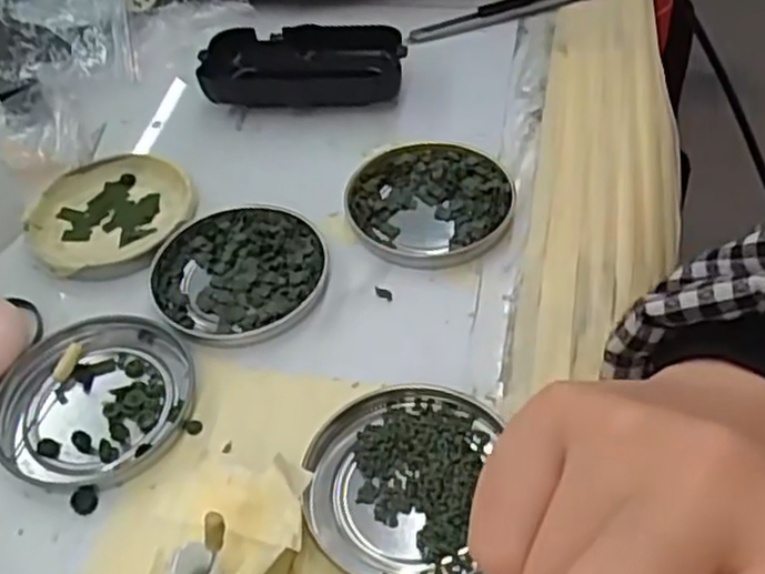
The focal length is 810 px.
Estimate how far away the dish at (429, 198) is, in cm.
38.9
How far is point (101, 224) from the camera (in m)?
0.393
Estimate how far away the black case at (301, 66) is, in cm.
45.6
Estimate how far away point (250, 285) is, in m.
0.363
